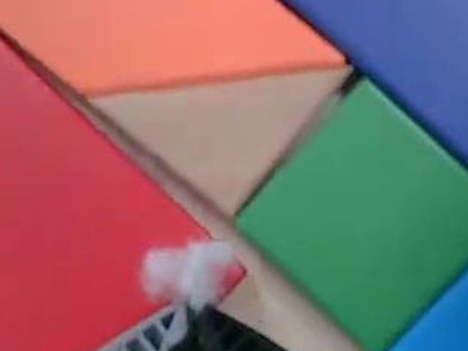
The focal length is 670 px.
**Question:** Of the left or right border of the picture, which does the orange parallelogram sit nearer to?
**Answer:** left

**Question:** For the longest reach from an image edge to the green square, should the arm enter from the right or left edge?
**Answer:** left

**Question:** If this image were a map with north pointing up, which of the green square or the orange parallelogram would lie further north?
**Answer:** the orange parallelogram

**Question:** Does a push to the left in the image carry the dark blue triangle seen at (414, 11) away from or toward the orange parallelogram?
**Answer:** toward

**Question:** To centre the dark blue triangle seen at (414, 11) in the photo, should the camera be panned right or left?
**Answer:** right

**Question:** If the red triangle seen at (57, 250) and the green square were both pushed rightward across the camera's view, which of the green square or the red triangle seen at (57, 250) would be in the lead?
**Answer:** the green square

